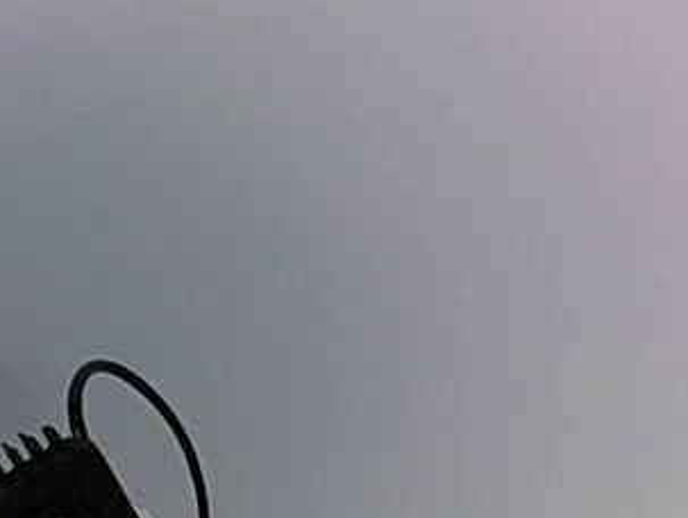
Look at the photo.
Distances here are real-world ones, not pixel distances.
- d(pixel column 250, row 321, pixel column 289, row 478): 11.6 cm
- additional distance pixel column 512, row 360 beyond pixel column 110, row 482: 35.5 cm
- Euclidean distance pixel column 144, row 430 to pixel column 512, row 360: 26.3 cm
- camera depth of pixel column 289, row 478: 53.2 cm
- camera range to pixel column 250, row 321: 52.0 cm
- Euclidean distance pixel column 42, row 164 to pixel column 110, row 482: 39.7 cm
